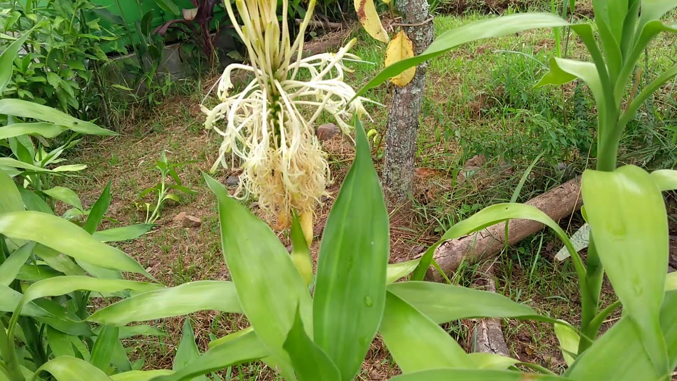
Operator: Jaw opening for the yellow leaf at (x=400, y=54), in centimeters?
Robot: 7.3 centimeters
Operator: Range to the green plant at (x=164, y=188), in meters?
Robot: 2.248 meters
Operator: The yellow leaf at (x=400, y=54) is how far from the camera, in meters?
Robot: 1.527 meters
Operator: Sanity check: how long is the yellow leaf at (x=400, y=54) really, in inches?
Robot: 5.7 inches
